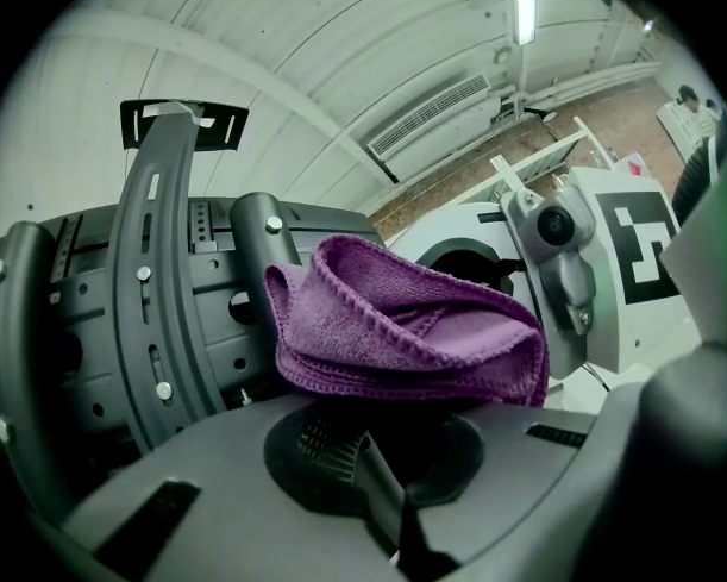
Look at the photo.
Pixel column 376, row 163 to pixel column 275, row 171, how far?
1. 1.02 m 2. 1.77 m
1. 1.02 m
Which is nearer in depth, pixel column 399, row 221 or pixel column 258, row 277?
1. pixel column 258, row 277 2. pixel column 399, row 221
1. pixel column 258, row 277
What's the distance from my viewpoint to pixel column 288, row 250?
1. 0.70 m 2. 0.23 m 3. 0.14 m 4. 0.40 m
3. 0.14 m
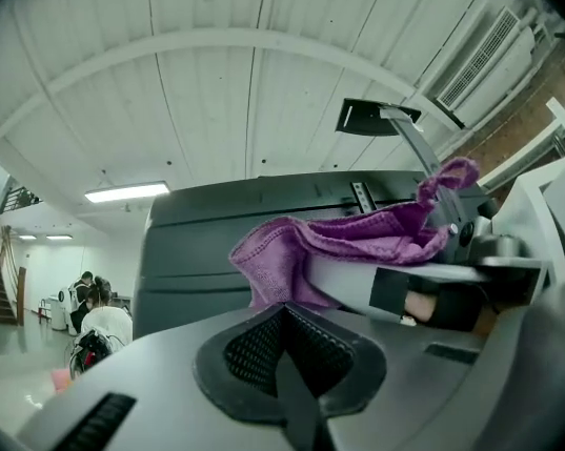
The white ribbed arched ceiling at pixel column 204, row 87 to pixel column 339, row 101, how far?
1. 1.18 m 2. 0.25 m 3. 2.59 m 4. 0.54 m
1. 1.18 m
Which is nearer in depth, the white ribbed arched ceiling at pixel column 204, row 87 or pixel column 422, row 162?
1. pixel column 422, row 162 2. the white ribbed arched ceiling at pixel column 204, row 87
1. pixel column 422, row 162
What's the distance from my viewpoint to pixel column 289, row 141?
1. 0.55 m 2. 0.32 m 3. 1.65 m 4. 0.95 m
3. 1.65 m
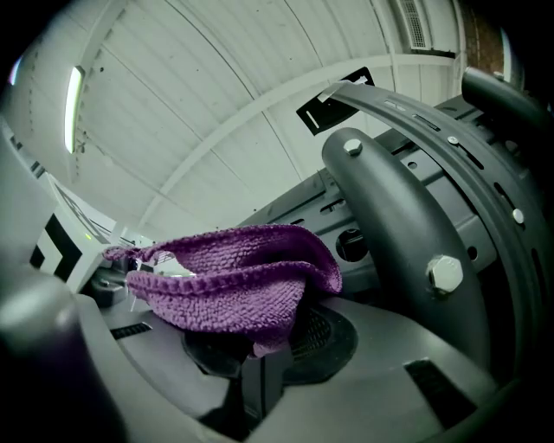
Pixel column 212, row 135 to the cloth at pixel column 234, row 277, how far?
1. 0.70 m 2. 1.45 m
2. 1.45 m
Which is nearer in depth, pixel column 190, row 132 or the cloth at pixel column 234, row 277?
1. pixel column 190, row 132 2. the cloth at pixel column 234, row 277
2. the cloth at pixel column 234, row 277
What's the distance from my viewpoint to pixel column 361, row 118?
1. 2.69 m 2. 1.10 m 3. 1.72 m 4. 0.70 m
2. 1.10 m
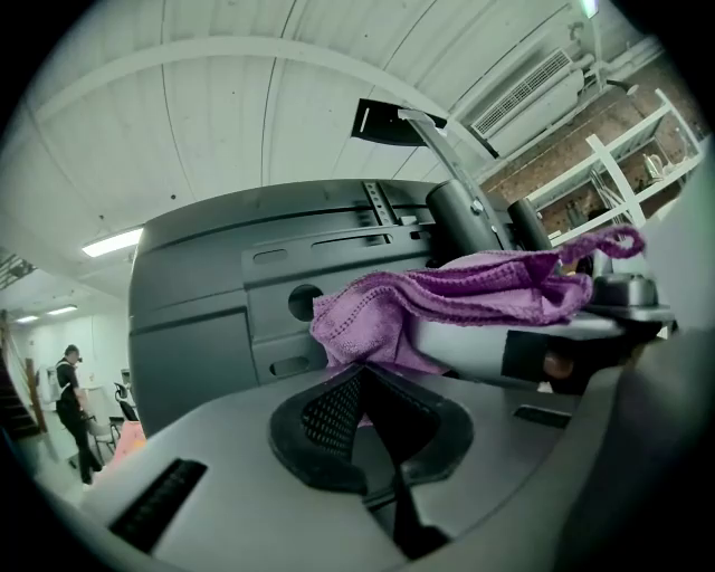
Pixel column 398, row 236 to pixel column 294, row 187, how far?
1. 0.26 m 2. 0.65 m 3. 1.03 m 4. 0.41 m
1. 0.26 m
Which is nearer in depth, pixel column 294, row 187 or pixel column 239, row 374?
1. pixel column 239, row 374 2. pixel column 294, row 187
1. pixel column 239, row 374
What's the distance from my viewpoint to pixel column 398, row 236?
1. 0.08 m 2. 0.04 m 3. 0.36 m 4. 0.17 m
4. 0.17 m
